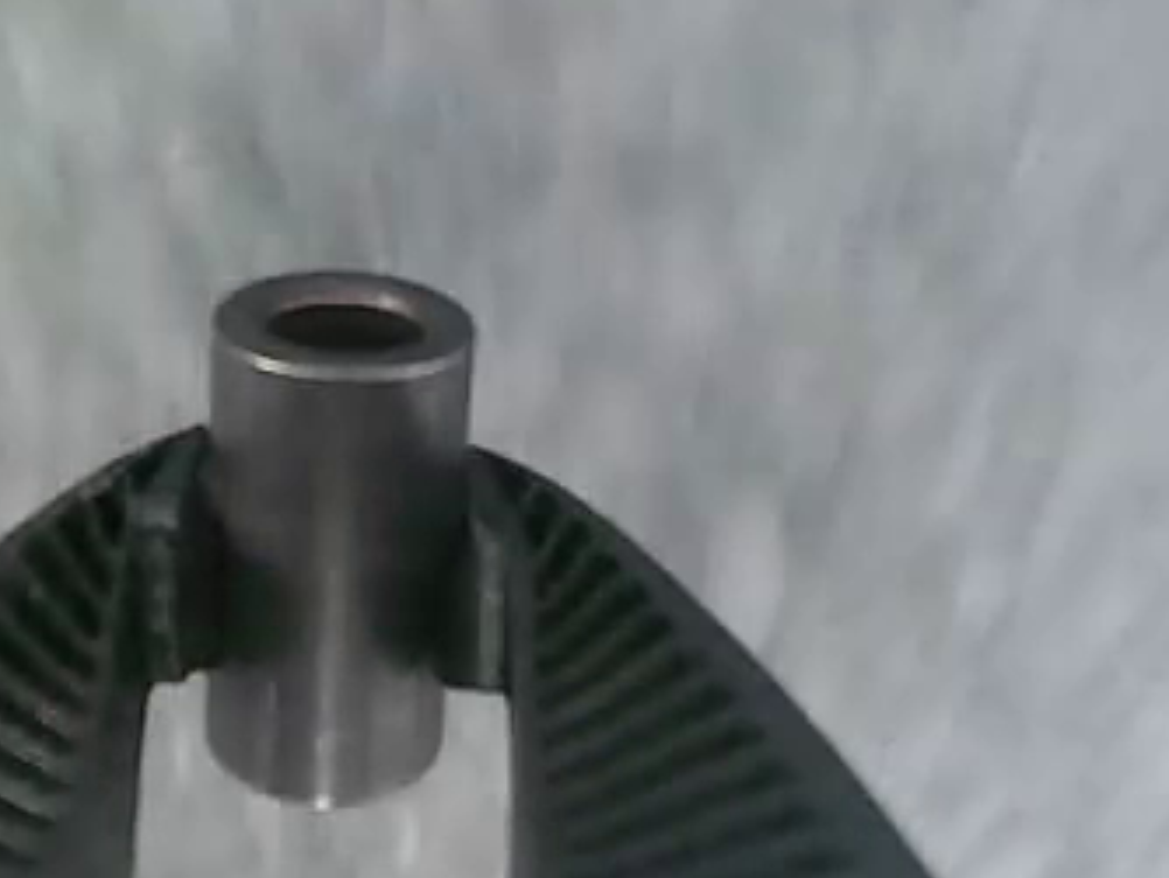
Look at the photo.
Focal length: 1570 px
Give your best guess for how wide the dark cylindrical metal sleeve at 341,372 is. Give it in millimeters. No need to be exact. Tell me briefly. Approximately 16 millimeters.
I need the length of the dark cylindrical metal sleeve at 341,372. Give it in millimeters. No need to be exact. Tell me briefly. Roughly 38 millimeters at its longest.
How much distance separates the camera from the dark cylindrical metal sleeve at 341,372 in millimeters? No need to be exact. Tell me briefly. About 104 millimeters from the camera.
